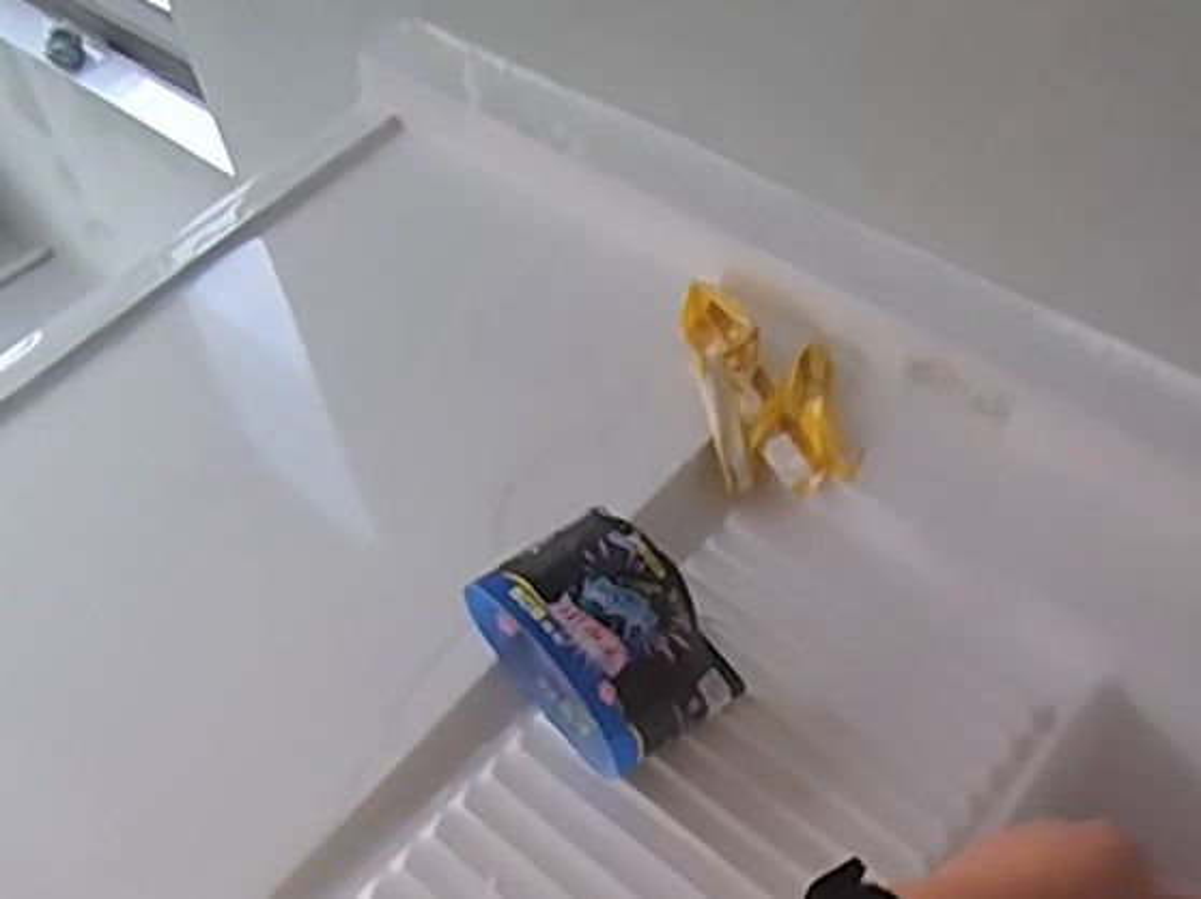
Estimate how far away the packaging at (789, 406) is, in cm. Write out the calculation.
Edges: (731, 296), (792, 492)
Physical size ≈ 13.0 cm
Size in pixels = √((792 - 731)² + (492 - 296)²) = 205 px
Focal length ≈ 1230 px
Depth = focal length × physical size / size in pixels = 1230 × 13.0 / 205 = 78.0 cm
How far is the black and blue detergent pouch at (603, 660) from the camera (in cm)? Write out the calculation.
Edges: (539, 540), (673, 739)
Physical size ≈ 12.6 cm
Size in pixels = √((673 - 539)² + (739 - 540)²) = 240 px
Depth = focal length × physical size / size in pixels = 1230 × 12.6 / 240 = 64.6 cm
